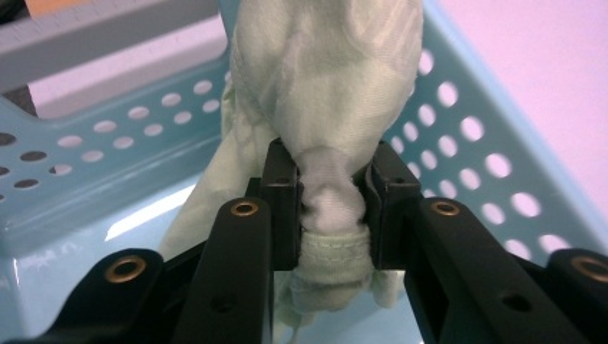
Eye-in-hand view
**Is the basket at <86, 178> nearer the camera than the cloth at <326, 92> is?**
no

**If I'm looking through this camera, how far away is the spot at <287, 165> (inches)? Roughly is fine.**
3 inches

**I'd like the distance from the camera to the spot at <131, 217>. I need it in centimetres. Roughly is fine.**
17 centimetres

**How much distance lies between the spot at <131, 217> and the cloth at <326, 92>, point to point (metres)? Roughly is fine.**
0.14 metres

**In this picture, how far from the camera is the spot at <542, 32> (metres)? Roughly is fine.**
0.22 metres

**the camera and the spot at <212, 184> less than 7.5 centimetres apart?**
no

